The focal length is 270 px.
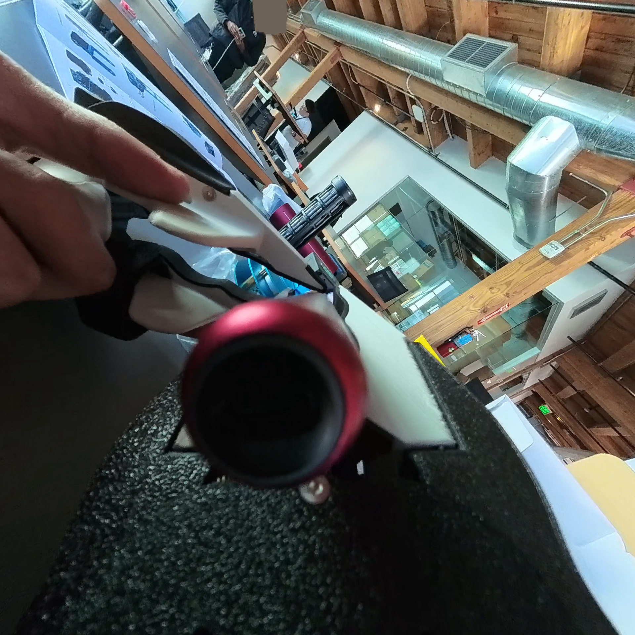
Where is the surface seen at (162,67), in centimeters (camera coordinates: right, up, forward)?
(-45.4, 73.5, 78.3)

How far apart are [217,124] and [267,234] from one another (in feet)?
3.525

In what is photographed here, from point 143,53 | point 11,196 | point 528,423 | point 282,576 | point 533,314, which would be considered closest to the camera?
point 282,576

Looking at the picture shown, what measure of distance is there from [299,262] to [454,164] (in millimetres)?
5932

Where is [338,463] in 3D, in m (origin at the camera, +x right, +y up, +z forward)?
(0.006, -0.038, 0.070)

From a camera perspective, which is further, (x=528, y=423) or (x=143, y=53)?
(x=143, y=53)

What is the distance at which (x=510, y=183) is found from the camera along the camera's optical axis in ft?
8.885

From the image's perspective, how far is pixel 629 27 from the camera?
205.8 cm

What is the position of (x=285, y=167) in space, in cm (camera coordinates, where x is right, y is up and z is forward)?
(-33.5, 157.3, 280.0)

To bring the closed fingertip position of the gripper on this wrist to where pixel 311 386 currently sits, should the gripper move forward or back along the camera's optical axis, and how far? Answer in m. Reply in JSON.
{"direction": "back", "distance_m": 0.104}

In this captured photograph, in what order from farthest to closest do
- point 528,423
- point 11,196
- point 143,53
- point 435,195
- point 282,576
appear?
point 435,195
point 143,53
point 528,423
point 11,196
point 282,576

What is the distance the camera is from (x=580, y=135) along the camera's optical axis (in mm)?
2134

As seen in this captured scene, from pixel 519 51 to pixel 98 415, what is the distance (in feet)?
15.425

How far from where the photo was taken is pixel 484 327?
3.716m

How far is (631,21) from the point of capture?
79.77 inches

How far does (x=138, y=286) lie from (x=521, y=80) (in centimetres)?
369.3

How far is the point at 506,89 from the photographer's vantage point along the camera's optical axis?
251.9cm

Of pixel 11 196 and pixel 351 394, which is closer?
pixel 351 394

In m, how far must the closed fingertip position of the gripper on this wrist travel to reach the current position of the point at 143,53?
1.070

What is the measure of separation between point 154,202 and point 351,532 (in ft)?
0.414

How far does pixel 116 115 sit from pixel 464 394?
16.4 cm

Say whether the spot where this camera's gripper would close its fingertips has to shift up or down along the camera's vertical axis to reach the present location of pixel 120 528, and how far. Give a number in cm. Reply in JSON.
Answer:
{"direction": "down", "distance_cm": 5.4}

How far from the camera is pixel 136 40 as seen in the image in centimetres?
73.1

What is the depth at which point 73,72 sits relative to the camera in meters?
0.291

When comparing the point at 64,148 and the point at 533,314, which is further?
the point at 533,314

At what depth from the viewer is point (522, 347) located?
4.957m

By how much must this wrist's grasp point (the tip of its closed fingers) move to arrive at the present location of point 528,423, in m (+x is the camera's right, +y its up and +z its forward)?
(0.381, -0.206, 0.329)
